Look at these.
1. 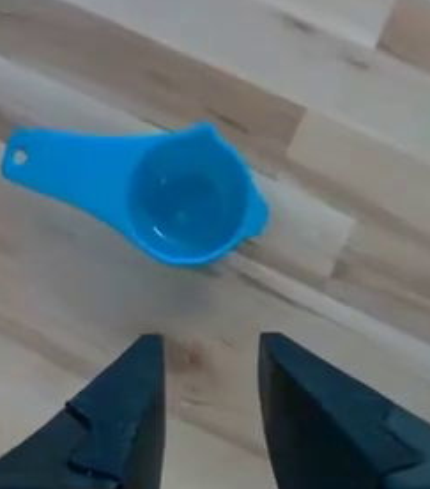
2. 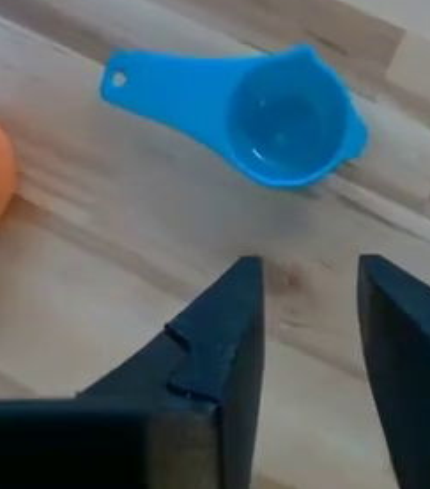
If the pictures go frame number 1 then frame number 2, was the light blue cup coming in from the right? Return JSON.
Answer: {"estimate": "no"}
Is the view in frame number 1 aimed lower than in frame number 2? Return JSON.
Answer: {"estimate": "no"}
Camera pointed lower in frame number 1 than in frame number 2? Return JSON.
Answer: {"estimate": "no"}
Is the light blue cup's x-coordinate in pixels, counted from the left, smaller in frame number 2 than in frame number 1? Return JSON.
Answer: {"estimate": "no"}
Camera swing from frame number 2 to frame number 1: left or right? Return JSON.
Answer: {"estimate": "right"}
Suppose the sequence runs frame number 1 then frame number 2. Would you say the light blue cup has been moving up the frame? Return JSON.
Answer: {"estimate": "yes"}
